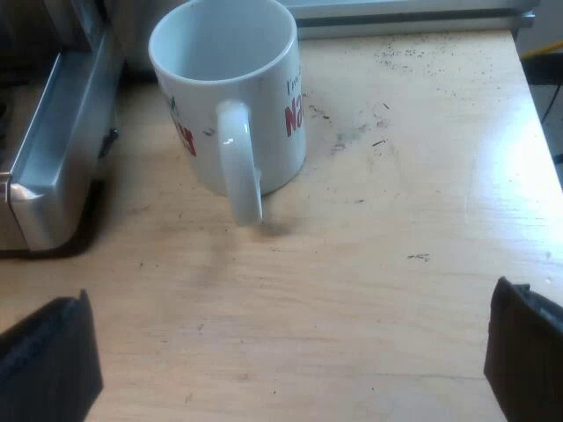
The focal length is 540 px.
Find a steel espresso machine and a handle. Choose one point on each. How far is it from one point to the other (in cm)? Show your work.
Steel espresso machine: at (62, 57), depth ~ 35.4 cm
Handle: at (241, 175), depth ~ 27.2 cm
Offset across the image ~ 15.0 cm
Depth offset = 35.4 - 27.2 = 8.2 cm
Straight-line distance = sqrt(offset across the image**2 + depth offset**2) = sqrt(15.0**2 + 8.2**2) = 17.1 cm
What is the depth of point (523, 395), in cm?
9.4
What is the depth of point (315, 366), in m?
0.277
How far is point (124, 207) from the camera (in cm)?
35.4
